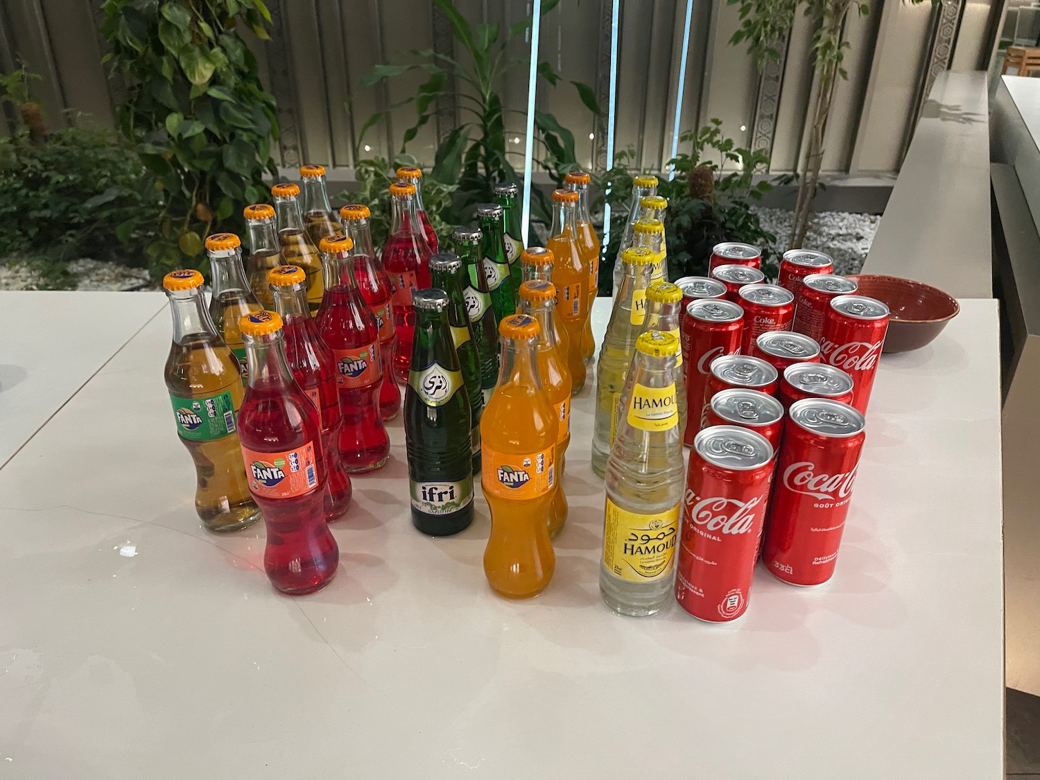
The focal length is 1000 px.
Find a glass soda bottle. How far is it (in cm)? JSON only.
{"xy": [518, 466], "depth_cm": 74.5}
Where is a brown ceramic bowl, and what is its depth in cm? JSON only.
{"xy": [909, 309], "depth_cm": 120.2}
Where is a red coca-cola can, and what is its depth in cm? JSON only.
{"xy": [723, 521], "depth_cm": 71.4}
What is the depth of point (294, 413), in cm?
75.6
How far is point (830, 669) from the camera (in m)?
0.74
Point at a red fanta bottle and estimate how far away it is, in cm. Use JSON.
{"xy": [284, 463], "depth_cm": 74.5}
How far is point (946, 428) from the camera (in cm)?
101.9
